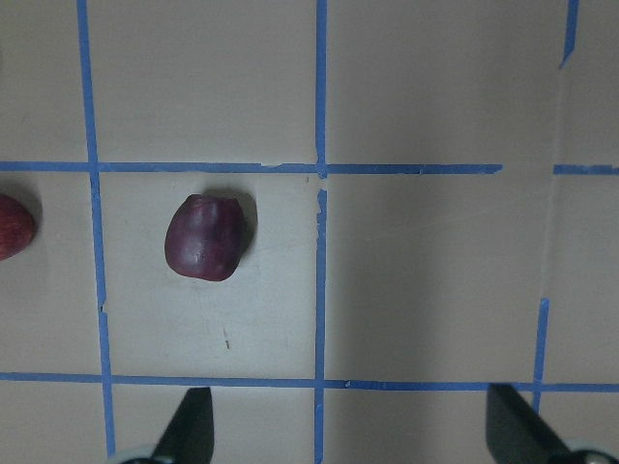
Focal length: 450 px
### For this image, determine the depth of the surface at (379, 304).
471 mm

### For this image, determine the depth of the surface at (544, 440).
111 mm

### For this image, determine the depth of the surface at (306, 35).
424 mm

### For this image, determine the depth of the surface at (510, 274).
463 mm

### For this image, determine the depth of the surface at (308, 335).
479 mm

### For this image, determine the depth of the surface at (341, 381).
488 mm

